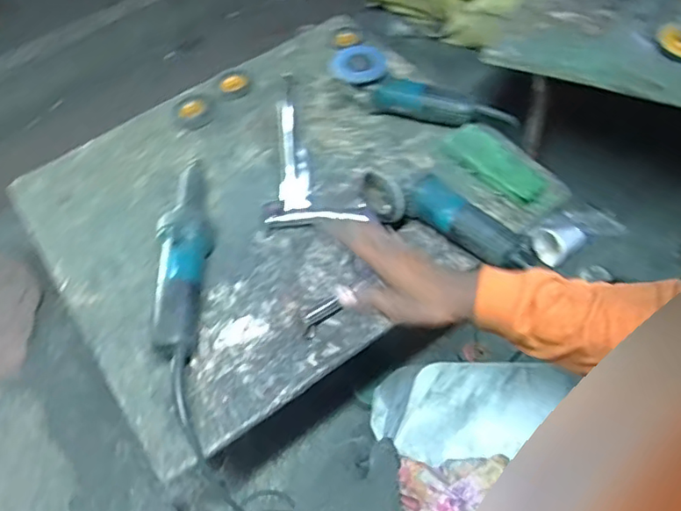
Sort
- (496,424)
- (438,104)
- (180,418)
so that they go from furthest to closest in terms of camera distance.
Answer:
1. (438,104)
2. (180,418)
3. (496,424)

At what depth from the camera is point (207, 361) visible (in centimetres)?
81.7

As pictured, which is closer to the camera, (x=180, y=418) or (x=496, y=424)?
(x=496, y=424)

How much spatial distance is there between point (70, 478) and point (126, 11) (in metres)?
1.62

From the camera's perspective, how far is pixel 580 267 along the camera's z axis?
1.26 metres

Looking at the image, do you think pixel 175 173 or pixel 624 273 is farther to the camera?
pixel 624 273

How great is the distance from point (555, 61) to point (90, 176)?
34.49 inches

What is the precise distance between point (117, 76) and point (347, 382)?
4.919ft

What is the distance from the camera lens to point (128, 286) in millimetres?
906

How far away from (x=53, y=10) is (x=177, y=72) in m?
0.45

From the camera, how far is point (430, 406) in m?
0.67

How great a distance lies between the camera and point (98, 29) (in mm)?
1964

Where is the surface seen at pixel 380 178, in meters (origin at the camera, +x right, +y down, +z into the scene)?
(0.064, -0.122, 0.909)

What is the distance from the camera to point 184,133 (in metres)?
1.08

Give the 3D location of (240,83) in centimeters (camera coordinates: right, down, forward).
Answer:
(-19.6, -33.7, 112.1)

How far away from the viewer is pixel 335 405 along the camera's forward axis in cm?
114.3

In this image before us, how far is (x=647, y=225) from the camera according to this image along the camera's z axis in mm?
1335

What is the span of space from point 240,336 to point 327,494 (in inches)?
13.09

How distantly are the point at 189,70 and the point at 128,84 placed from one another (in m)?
0.23

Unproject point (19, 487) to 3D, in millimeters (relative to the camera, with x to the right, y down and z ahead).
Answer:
(-611, 442, 1087)

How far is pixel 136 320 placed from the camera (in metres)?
0.86

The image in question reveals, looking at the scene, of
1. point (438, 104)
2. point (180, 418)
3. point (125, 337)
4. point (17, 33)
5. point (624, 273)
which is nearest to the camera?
point (180, 418)

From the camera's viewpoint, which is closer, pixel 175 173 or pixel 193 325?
pixel 193 325
